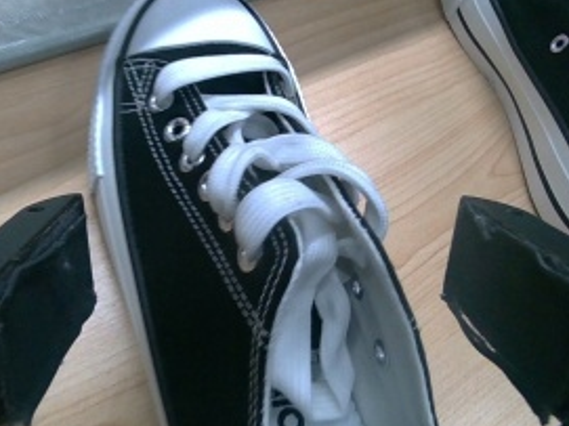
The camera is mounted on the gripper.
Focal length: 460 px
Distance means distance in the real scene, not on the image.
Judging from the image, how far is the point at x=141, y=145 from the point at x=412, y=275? 13.2 cm.
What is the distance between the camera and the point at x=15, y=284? 6.7 cm.
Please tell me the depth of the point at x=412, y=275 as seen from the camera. 21.0 cm.
